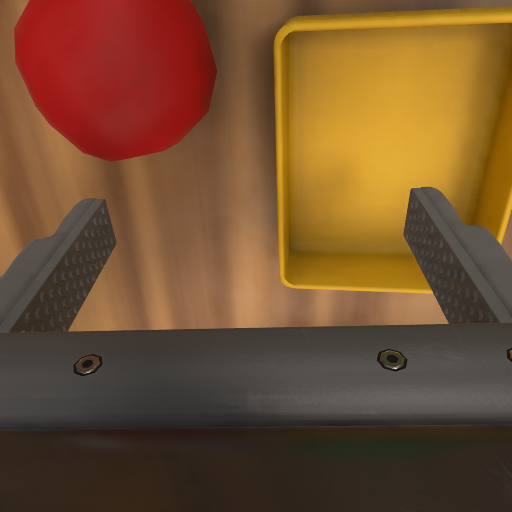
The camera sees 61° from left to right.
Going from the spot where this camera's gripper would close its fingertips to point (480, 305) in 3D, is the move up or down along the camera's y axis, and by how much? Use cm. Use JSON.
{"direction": "down", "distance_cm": 2.7}

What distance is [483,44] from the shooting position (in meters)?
0.182

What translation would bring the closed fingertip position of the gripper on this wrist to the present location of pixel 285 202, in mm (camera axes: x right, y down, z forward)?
(14, -11, 43)

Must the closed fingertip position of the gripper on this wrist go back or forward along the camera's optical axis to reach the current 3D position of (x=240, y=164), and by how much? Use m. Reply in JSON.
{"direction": "forward", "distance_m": 0.065}

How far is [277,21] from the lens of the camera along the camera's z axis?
0.626 ft

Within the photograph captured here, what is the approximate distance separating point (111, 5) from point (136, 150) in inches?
1.94

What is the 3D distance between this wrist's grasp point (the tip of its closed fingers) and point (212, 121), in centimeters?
7.9

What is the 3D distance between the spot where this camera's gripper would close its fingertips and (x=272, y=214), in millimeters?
79

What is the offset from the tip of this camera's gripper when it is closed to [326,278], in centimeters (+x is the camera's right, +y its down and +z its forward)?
(3.6, 2.6, 5.9)

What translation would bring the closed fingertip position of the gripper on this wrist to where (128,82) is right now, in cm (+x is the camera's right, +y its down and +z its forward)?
(-4.3, -4.3, -1.8)

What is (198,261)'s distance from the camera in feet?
0.871

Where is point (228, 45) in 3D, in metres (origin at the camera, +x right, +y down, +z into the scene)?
(-0.013, -0.097, 0.198)

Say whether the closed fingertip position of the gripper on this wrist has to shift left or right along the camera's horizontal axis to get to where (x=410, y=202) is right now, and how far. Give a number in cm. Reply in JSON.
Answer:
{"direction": "right", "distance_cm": 5.4}

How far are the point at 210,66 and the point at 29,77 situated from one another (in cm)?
6.4

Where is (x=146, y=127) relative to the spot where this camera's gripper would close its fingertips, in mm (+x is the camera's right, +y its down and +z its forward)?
(-40, -32, -6)

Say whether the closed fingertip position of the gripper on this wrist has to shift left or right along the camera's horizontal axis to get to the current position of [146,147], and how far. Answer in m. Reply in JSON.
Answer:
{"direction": "left", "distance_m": 0.043}

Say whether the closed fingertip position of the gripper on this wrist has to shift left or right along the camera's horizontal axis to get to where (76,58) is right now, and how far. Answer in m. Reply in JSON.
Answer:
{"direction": "left", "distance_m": 0.059}

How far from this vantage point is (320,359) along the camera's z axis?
7.1 cm

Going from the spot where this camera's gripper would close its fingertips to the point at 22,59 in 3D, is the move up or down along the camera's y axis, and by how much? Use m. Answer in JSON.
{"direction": "up", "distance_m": 0.053}

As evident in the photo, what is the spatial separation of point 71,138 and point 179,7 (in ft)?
0.206
